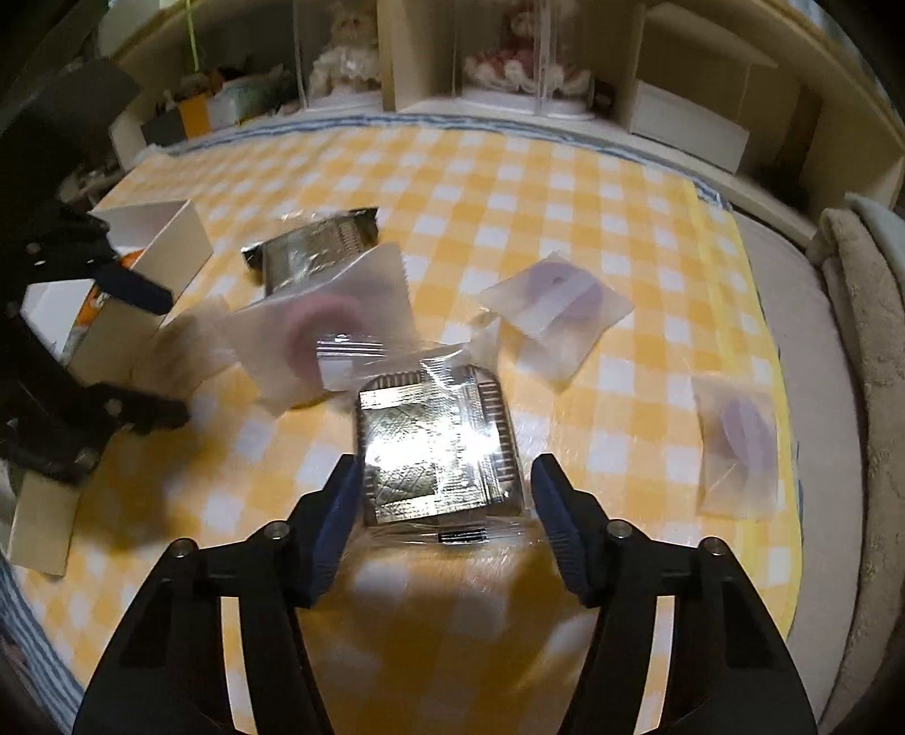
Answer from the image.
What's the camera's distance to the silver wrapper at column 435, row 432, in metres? approximately 0.117 metres
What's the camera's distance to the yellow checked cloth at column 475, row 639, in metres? approximately 0.100 metres
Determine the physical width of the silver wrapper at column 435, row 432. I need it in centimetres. approximately 5.3 centimetres
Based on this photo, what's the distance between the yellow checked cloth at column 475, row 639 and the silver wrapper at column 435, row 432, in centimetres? approximately 8.2 centimetres
